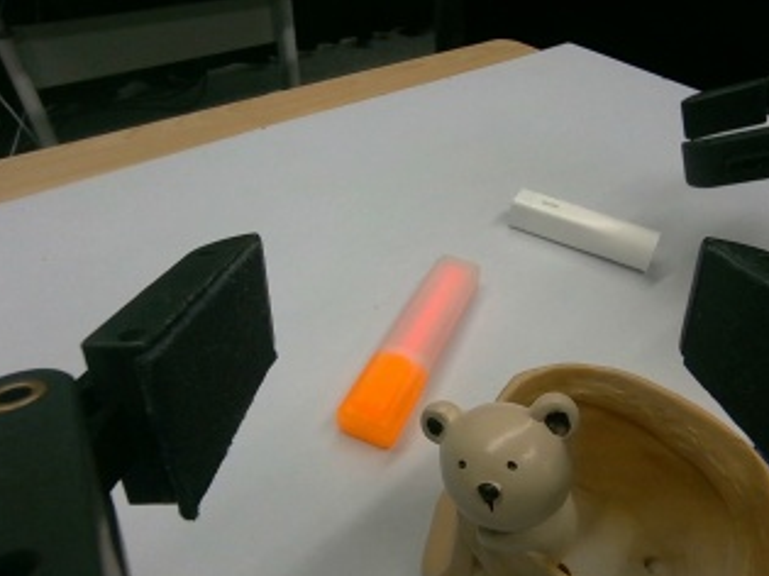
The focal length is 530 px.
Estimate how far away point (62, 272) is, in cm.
28.0
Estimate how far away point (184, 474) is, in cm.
7.5
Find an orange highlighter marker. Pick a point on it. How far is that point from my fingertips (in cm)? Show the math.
Where the fingertips would meet: pixel (462, 267), depth ≈ 10.8 cm
Orange highlighter marker: pixel (377, 406), depth ≈ 21.3 cm
Ahead = object depth - fingertip depth = 21.3 - 10.8 = 10.5 cm
Right of the fingertips ≈ -3.0 cm
Down from the fingertips ≈ 5.1 cm
Straight-line distance = √(ahead² + right² + down²) = √(10.5² + (-3.0)² + 5.1²) = 12.1 cm
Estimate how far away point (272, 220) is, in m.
0.325
